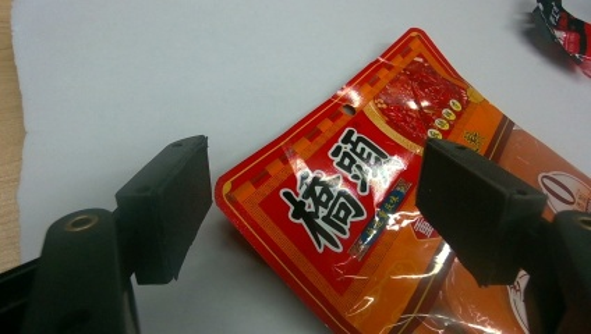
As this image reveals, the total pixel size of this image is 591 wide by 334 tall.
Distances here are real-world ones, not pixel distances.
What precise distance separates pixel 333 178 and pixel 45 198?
11.1 centimetres

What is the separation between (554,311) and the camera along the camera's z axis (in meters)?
0.061

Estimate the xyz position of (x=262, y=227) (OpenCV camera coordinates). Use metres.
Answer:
(-0.012, 0.022, 0.110)

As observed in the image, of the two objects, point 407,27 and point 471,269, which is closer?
point 471,269

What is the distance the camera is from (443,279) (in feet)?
0.384

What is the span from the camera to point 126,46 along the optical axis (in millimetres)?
151

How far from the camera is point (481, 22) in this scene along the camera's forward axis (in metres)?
0.278

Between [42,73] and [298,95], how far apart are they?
0.118 meters

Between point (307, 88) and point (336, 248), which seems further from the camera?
point (307, 88)

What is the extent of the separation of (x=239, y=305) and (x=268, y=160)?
57 mm

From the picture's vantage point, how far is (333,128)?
154 mm

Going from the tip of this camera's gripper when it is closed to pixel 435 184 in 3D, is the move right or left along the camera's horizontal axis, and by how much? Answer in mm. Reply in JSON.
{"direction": "right", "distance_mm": 39}

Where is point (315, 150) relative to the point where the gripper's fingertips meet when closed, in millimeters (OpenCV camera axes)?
(5, -3, 35)

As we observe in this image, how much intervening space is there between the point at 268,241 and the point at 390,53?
151 mm

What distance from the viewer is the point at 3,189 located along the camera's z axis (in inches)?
4.29

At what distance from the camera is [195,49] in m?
0.163

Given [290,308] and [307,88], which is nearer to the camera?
[290,308]

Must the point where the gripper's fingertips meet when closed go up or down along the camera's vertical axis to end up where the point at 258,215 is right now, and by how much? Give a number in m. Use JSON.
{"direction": "down", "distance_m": 0.022}

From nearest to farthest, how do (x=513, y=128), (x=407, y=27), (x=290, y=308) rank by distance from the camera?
(x=290, y=308) → (x=513, y=128) → (x=407, y=27)

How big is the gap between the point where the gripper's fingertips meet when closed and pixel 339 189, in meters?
0.034

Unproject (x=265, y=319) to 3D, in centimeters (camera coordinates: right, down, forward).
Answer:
(-1.1, 5.4, 10.7)

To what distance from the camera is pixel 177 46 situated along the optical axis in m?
0.161

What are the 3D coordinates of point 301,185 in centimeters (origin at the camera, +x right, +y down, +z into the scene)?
(0.3, 0.8, 12.9)

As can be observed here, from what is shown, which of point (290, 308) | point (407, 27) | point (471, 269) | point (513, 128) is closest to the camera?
point (471, 269)

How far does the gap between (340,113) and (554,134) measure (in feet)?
0.574

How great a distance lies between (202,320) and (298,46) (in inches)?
6.23

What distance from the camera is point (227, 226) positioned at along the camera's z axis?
0.120 m
